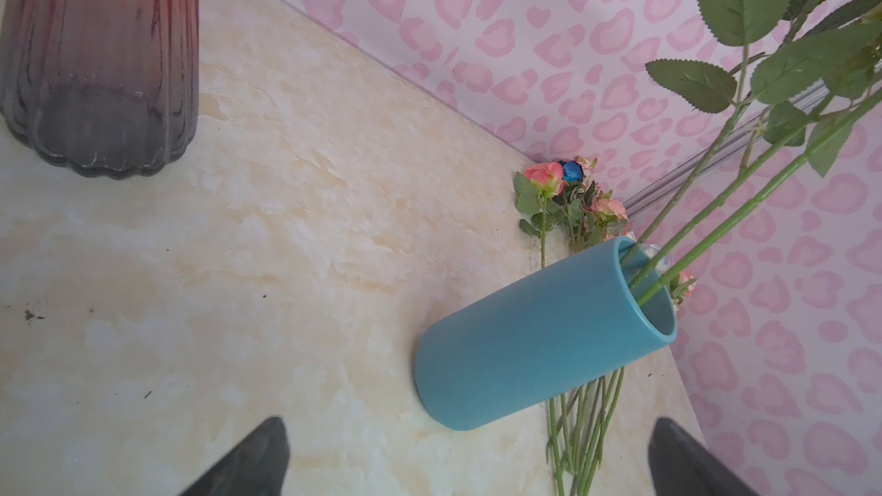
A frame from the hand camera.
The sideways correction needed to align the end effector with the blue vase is 2.6 in to the right.
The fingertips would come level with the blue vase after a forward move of 5.4 in.
